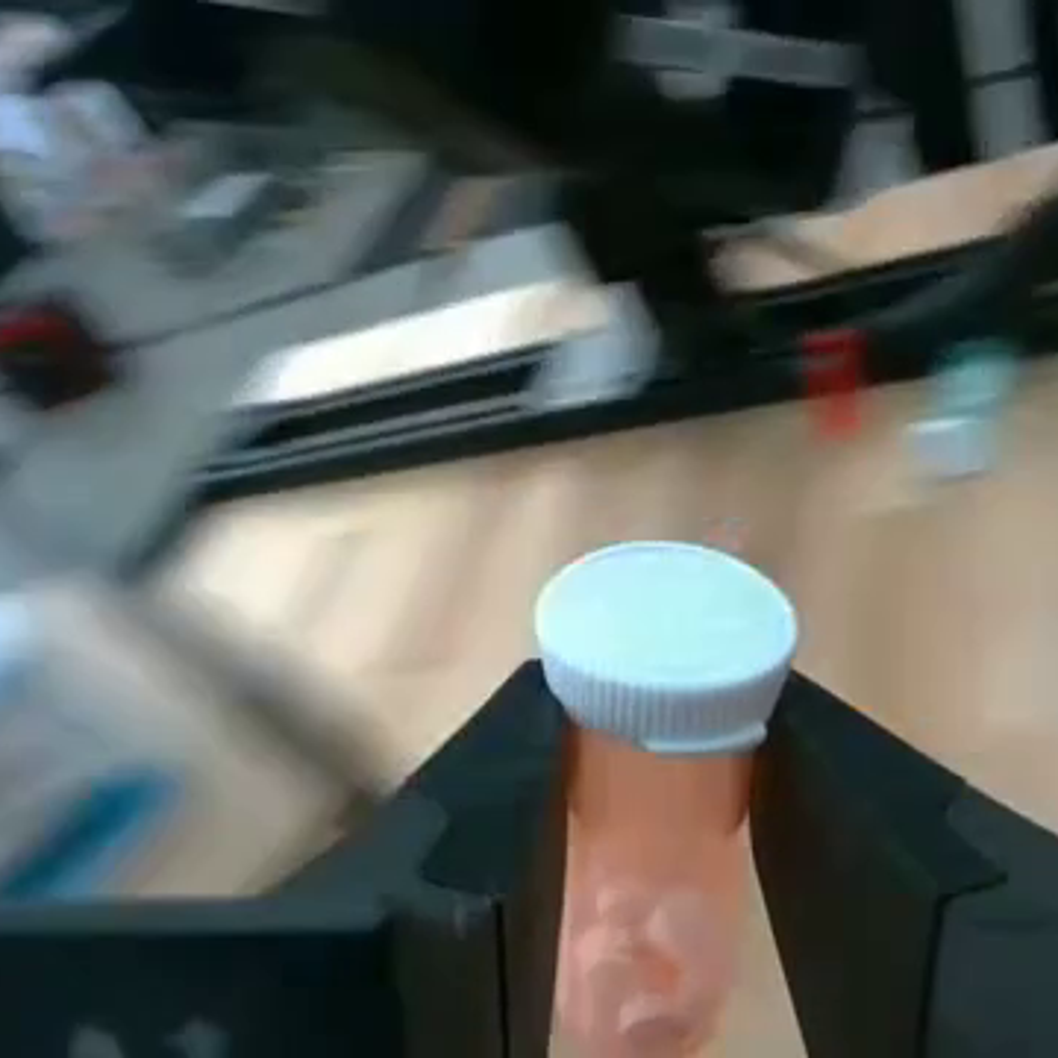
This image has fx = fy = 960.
Q1. I'm curious how wide the white cap at x=662, y=618 is. Reply in plain English.
A1. About 27 mm across.

